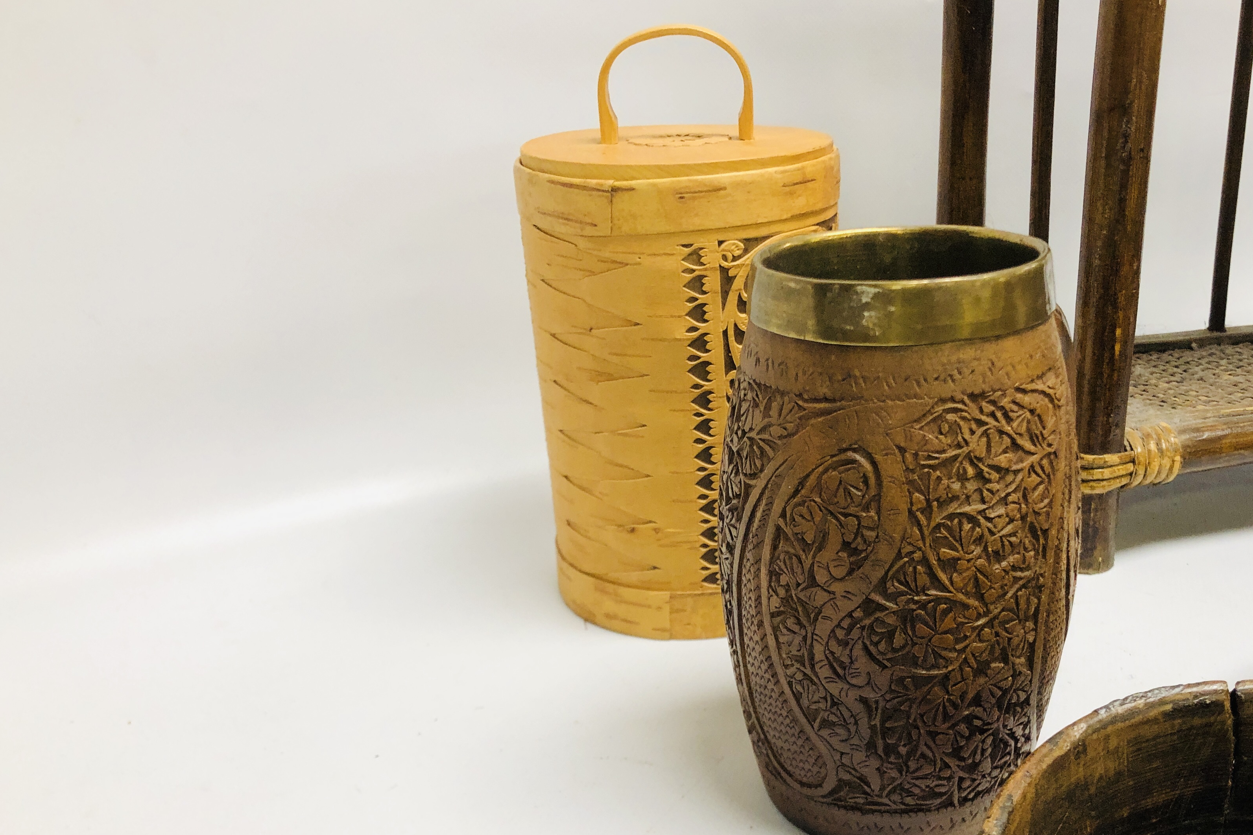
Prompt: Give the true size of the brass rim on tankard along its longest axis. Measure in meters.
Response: 0.084 metres

